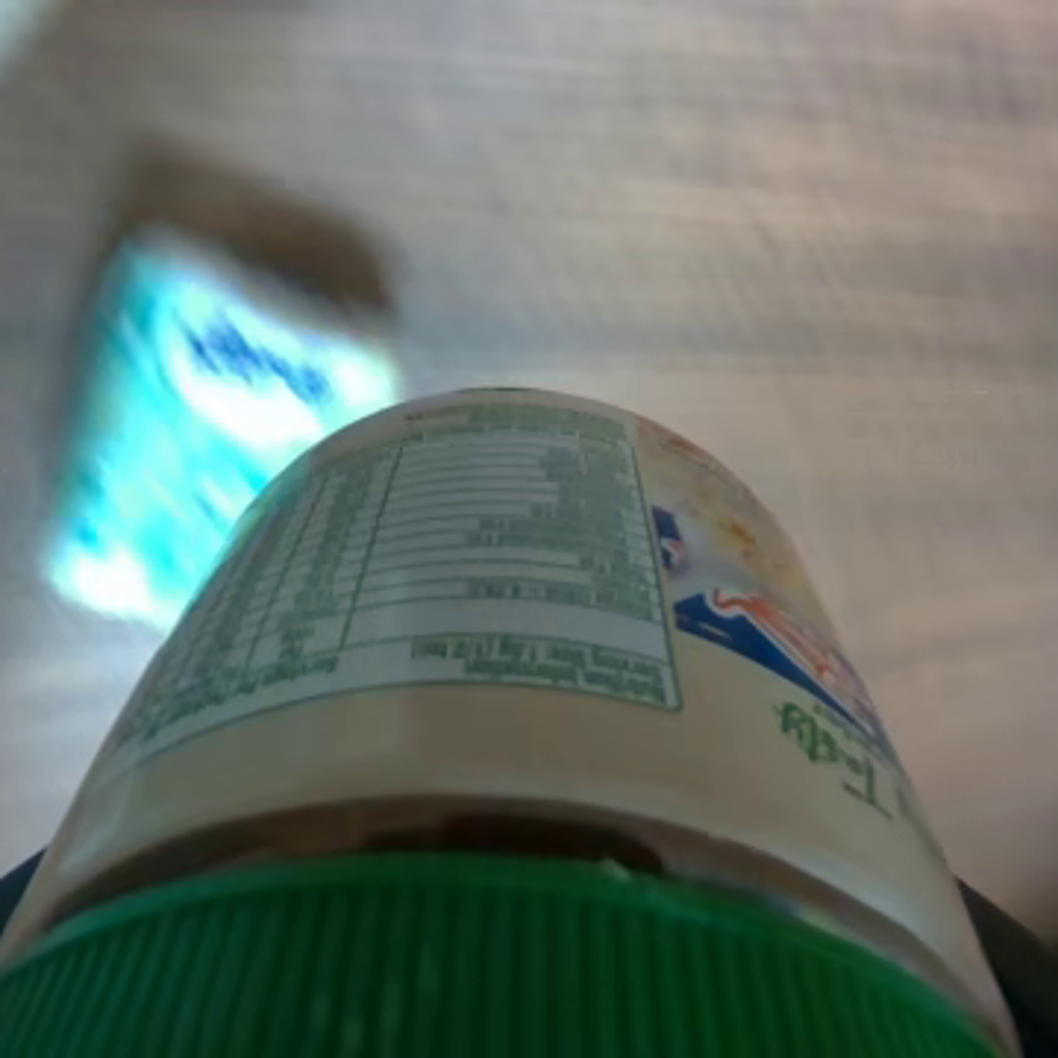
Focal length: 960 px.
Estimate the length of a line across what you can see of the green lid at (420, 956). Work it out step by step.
Physical span ≈ 5.6 cm
Edge pixels: (24, 956), (877, 956)
Span in pixels = 877 - 24 = 853 px
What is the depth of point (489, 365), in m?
0.212
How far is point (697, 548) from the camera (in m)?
0.090
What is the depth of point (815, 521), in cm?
25.5
